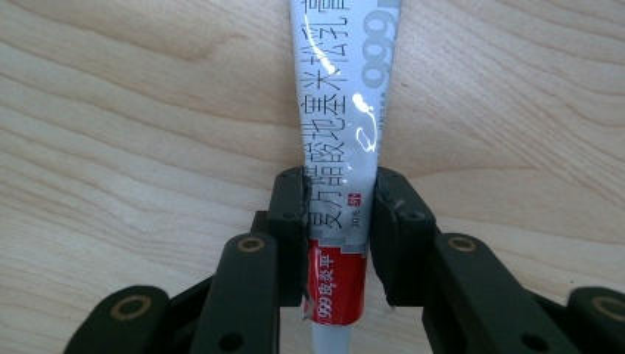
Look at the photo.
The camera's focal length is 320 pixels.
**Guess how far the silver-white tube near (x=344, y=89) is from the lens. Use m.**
roughly 0.08 meters

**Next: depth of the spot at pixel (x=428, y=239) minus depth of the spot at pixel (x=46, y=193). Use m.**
roughly -0.03 meters

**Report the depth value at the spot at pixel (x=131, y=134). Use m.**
roughly 0.10 meters

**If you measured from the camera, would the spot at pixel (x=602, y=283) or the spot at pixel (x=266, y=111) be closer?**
the spot at pixel (x=266, y=111)

